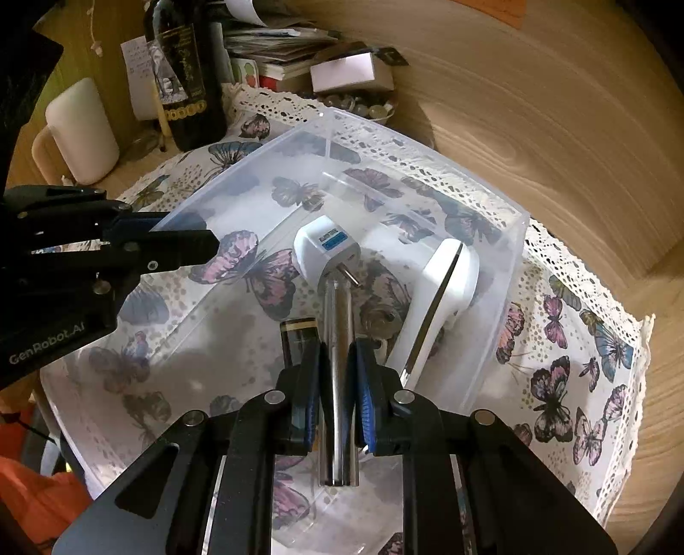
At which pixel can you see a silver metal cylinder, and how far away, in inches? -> (337, 340), 4in
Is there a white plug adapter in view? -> yes
